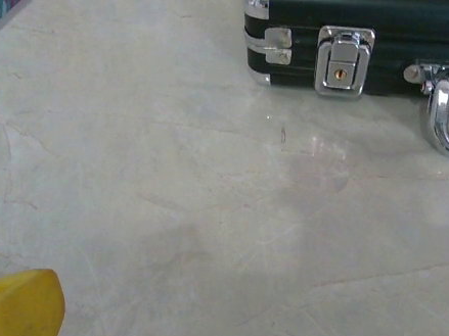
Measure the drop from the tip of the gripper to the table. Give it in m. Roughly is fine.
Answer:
The tips are 0.07 m up.
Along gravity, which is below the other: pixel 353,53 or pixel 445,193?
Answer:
It's pixel 445,193.
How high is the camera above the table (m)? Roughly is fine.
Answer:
The camera is at 0.16 m.
